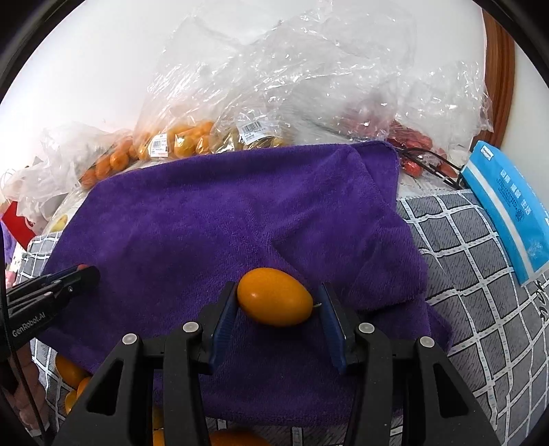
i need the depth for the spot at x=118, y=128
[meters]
Roughly 0.321 m.
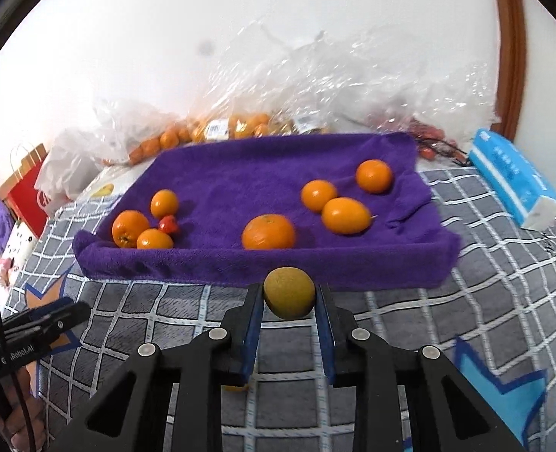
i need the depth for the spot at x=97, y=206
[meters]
Roughly 0.308 m.
